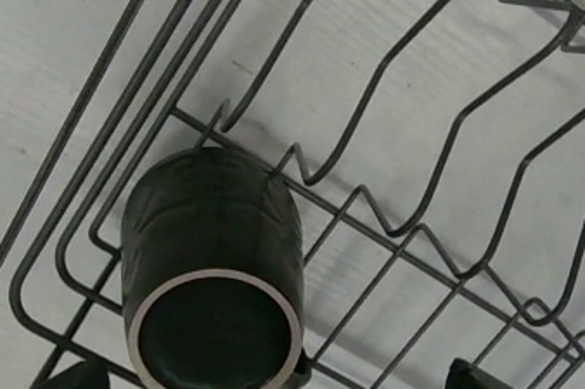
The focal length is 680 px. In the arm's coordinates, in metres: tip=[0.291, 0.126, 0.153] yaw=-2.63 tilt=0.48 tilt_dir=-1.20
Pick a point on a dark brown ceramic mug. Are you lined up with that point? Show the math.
Dark brown ceramic mug: pixel (212, 227)
Going straight down, the gripper lands at: (254, 245)
Offset right in the picture ~ -0.012 m
Offset up in the picture ~ 0.002 m
Picture right, in the arm's axes = (cos(yaw), sin(yaw)) = (cos(-2.63), sin(-2.63)) = (-0.872, -0.490)
Picture up, in the arm's axes = (-sin(yaw), cos(yaw)) = (0.490, -0.872)
Move = offset right * picture right + offset up * picture up = -0.012 * (-0.872, -0.490) + 0.002 * (0.490, -0.872) = (0.011, 0.004) m
New position = tip + move = (0.291, 0.126) + (0.011, 0.004) = (0.302, 0.130) m
Distance to move = sqrt(0.011**2 + 0.004**2) = 0.012 m
Lined up (within 0.02 m)? 0.012 < 0.02, so yes
